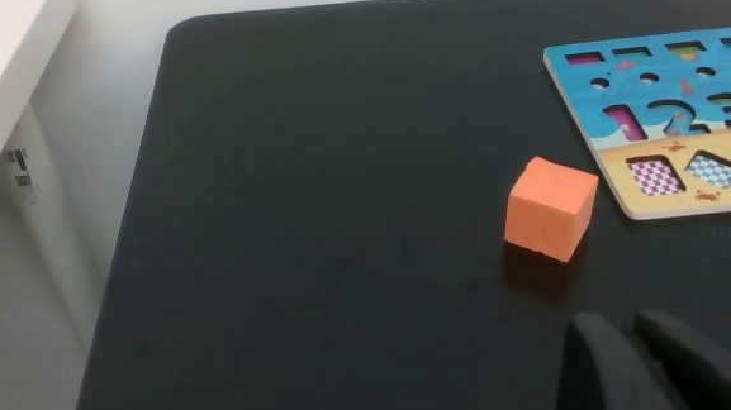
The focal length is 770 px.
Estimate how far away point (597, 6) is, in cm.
64.4
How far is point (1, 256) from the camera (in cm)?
87.2
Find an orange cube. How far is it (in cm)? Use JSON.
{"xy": [551, 196], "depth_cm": 40.6}
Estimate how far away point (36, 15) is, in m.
0.59
